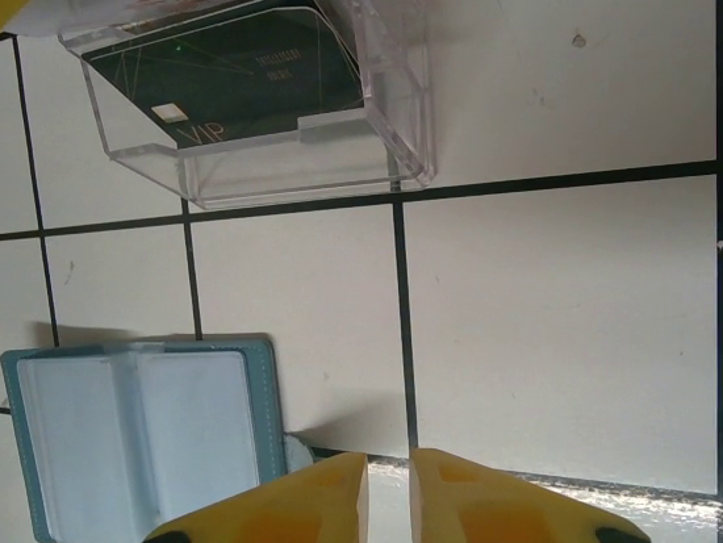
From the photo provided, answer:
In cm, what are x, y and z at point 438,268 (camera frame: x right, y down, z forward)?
(2.7, -0.1, 18.2)

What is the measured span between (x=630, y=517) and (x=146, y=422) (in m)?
0.201

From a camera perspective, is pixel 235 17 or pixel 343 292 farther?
pixel 343 292

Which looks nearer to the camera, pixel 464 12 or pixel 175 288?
pixel 464 12

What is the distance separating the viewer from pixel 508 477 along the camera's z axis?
7.5 cm

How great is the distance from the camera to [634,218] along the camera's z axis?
0.505 ft

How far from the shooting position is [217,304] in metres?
0.228

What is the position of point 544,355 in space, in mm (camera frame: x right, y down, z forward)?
(61, 28, 169)

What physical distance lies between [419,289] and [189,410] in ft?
0.391

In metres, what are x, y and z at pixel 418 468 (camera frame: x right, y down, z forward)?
(0.009, 0.031, 0.079)

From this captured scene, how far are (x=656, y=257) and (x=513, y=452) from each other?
0.080 meters

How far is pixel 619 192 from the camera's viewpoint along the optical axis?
0.155m

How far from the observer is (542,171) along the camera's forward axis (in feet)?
0.538

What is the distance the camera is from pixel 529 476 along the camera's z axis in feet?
0.575

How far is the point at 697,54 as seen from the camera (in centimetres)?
14.3

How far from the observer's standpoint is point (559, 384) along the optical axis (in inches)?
6.62

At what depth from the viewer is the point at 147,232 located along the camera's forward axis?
0.791ft

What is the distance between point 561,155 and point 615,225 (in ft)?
0.089

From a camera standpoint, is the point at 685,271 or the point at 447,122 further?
the point at 447,122

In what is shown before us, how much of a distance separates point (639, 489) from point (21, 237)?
12.18 inches

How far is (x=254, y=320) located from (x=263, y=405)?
3.6cm

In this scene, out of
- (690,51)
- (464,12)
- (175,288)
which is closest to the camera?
(690,51)

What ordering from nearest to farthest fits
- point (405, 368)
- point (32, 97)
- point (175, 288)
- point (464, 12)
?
point (464, 12) < point (405, 368) < point (175, 288) < point (32, 97)
